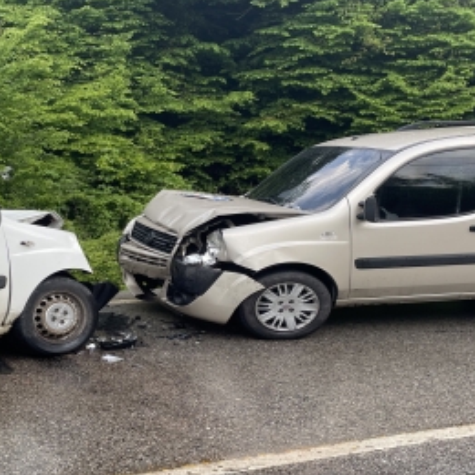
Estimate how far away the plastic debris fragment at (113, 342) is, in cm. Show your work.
Edges: (94, 344), (137, 338)
Physical size: about 33.5 cm
Apparent size = sqrt((137 - 94)^2 + (344 - 338)^2) = 43 px
Focal length: about 750 px
Depth = focal length * physical size / apparent size = 750 * 33.5 / 43 = 584.3 cm
